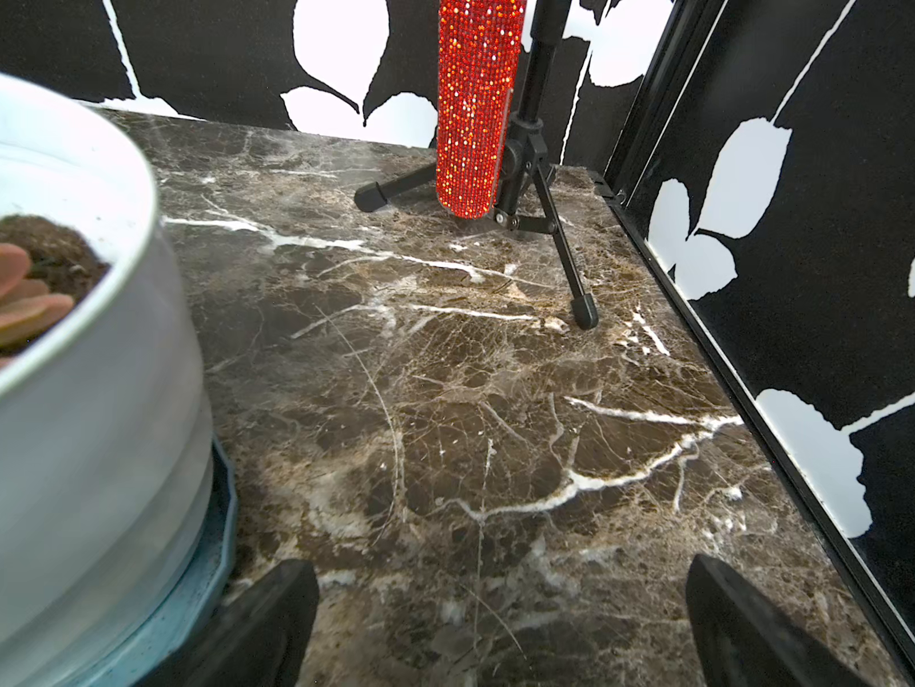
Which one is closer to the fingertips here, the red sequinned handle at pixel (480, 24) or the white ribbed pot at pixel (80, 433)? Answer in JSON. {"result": "white ribbed pot"}
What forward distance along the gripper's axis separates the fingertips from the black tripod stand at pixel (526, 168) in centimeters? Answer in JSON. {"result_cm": 22.1}
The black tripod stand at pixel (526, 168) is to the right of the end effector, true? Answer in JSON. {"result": true}
